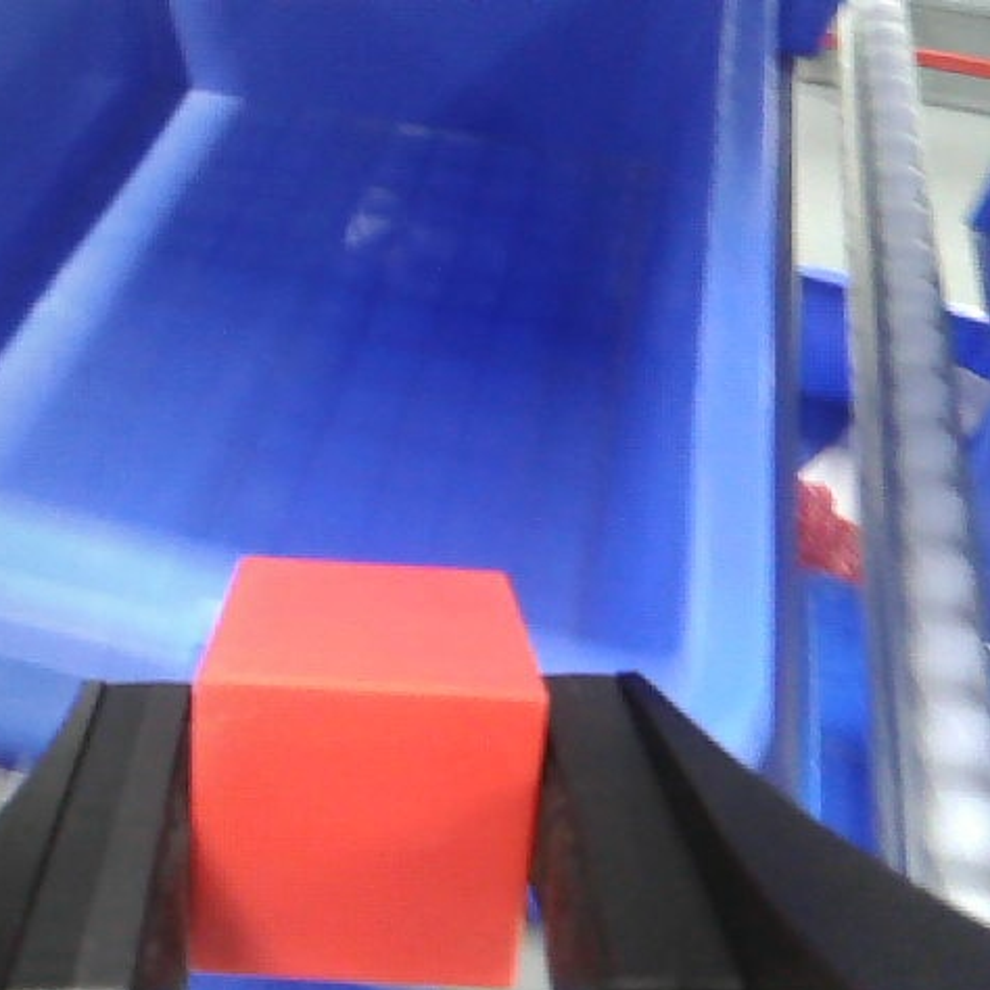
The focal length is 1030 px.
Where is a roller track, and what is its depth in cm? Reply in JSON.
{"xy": [924, 483], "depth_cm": 48.5}
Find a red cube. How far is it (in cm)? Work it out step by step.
Pixel: (366, 761)
Edges: (191, 762), (539, 784)
Span in the image = √((539 - 191)² + (784 - 762)²) = 349 px
Real span ≈ 3.4 cm
Distance from the camera = focal length · real span / span in the image = 1030 · 3.4 / 349 = 10.0 cm
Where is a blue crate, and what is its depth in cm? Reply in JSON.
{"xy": [379, 399], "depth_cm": 49.6}
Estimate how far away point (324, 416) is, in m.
0.488
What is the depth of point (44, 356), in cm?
51.0
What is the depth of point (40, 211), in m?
0.556
